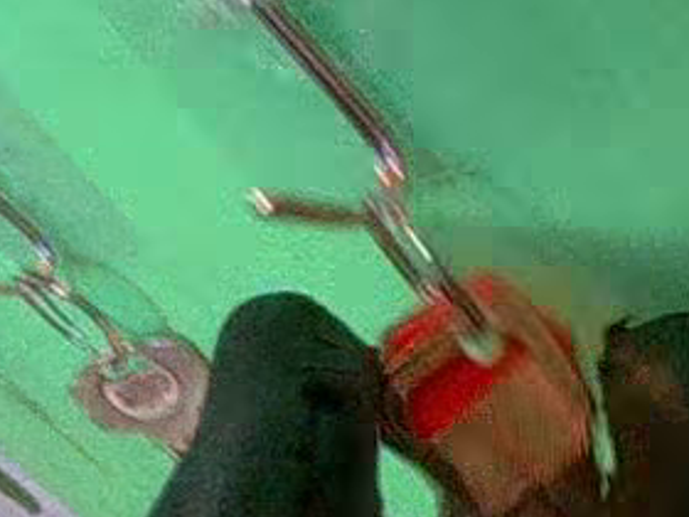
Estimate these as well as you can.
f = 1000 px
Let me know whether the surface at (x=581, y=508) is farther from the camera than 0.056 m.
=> yes
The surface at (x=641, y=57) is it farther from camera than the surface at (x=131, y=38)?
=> no
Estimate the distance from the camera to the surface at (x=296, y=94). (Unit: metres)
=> I'd estimate 0.121 m.
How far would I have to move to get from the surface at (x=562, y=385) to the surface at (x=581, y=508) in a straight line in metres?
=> Estimated: 0.013 m.
